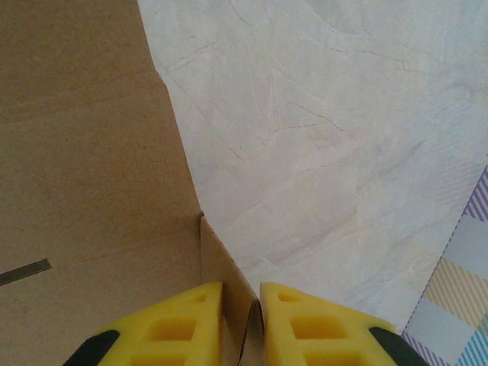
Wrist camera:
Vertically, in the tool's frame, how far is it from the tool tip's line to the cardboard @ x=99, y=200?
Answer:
1.6 cm up
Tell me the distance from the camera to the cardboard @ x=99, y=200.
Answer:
11.5 cm
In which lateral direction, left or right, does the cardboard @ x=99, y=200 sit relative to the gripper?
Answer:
Left
